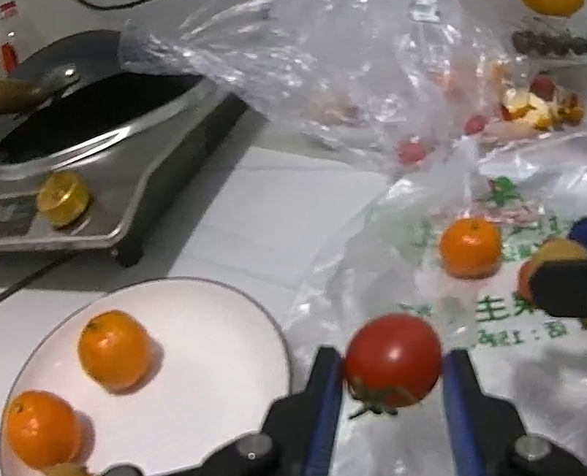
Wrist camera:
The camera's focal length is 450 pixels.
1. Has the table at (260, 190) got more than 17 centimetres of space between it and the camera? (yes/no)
yes
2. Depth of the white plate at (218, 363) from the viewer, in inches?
9.7 inches
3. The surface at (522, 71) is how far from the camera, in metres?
0.472 metres
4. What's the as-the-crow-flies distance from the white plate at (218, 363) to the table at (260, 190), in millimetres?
215 millimetres
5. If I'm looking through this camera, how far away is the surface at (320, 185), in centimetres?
41.5 centimetres
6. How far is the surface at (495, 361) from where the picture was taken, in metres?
0.217 metres
